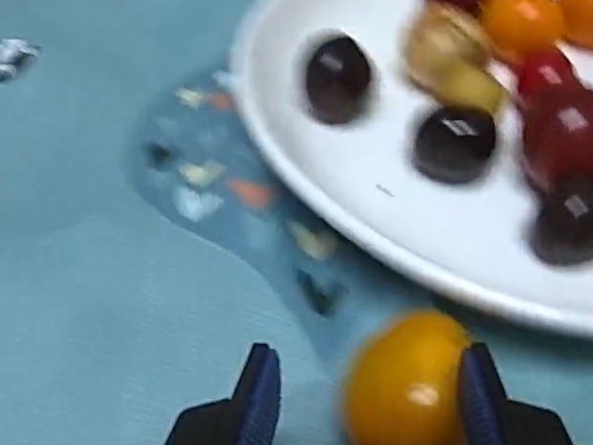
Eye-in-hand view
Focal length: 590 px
[request] Move the dark wrinkled fruit seen at [455, 141], not the camera: which way, horizontally, gets it centred in the image?
[reply] left
[request] Is the dark wrinkled fruit seen at [455, 141] under 5 cm wide? Yes or no?
[reply] yes
